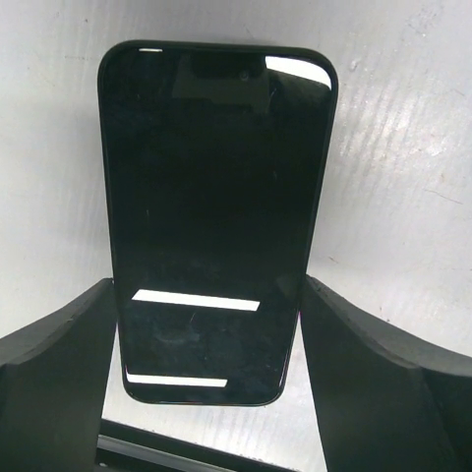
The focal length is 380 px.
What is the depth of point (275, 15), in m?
0.14
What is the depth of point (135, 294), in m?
0.15
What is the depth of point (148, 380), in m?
0.17
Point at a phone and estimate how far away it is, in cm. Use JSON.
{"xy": [215, 130], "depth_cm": 12.2}
